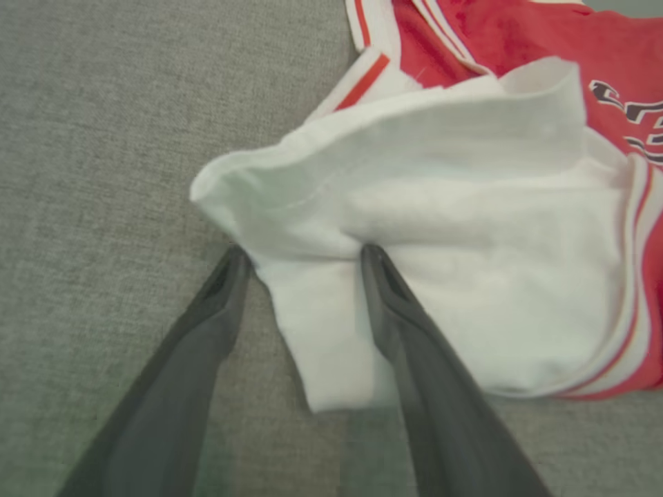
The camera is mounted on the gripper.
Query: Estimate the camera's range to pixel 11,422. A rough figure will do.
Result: 7 centimeters
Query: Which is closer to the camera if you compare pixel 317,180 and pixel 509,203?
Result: pixel 317,180
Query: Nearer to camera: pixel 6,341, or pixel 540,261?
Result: pixel 6,341
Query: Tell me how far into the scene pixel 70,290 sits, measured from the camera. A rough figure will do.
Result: 8 centimeters
